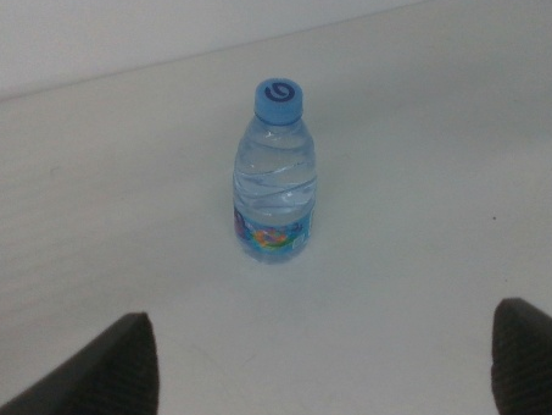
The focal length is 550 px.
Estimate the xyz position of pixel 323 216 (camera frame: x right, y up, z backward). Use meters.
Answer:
(0.045, -0.009, -0.516)

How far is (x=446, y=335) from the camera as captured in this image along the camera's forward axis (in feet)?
1.414

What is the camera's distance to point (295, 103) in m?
0.350

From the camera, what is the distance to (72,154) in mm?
563

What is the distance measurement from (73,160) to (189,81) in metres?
0.168

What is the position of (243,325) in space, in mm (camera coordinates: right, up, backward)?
(-26, -92, -437)

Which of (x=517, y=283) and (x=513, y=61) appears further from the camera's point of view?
(x=513, y=61)

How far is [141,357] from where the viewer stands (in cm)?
10.9

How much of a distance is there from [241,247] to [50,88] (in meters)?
0.292

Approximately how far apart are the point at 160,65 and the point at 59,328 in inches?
13.26

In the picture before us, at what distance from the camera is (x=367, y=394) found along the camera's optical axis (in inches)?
15.70

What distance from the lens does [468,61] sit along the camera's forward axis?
69.4 centimetres

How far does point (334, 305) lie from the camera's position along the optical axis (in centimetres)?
44.9

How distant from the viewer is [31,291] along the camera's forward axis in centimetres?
45.7

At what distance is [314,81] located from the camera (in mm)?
658

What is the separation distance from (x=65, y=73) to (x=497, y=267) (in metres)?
0.474

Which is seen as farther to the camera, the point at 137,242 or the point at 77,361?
the point at 137,242

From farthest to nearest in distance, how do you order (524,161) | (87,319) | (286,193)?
(524,161) → (87,319) → (286,193)

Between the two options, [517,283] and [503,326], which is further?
[517,283]

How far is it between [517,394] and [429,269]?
0.381m

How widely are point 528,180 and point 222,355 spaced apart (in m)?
0.354

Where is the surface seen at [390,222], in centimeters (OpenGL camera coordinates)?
(10.7, -1.4, -51.2)

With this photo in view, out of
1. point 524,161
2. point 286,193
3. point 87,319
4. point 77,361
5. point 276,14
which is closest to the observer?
point 77,361
